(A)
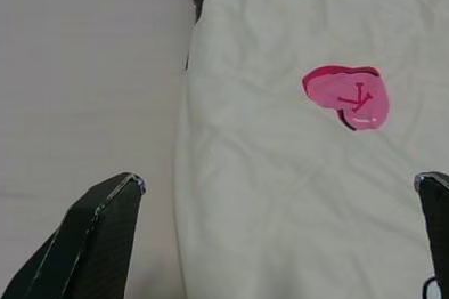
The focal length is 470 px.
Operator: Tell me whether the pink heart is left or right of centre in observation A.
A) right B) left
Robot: A) right
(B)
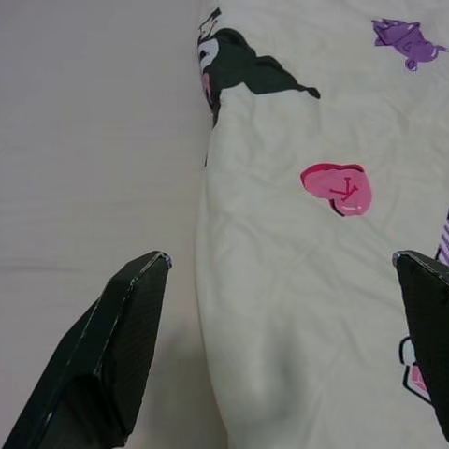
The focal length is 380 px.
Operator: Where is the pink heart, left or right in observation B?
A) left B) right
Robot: B) right
